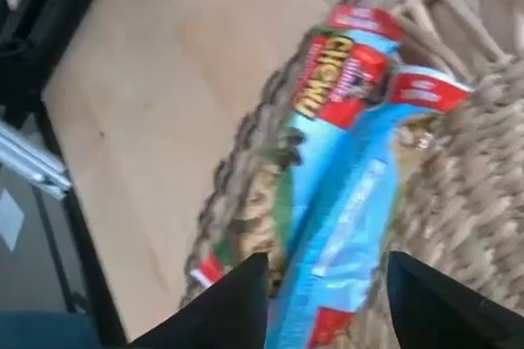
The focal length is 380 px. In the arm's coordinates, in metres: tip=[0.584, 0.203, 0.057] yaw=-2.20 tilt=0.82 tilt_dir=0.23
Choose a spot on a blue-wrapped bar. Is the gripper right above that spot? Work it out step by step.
Blue-wrapped bar: pixel (350, 253)
Spot straight below the gripper: (377, 263)
Error right in the image ≈ -0.009 m
Error up in the image ≈ 0.004 m
Image right, in the arm's axes = (cos(yaw), sin(yaw)) = (cos(-2.20), sin(-2.20)) = (-0.589, -0.808)
Image up, in the arm's axes = (-sin(yaw), cos(yaw)) = (0.808, -0.589)
Move = error right · image right + error up · image up = -0.009 · (-0.589, -0.808) + 0.004 · (0.808, -0.589) = (0.009, 0.005) m
New position = tip + move = (0.584, 0.203) + (0.009, 0.005) = (0.593, 0.208) m
Length of the move = √(0.009² + 0.005²) = 0.010 m
Lined up (within 0.02 m)? 0.010 < 0.02, so yes
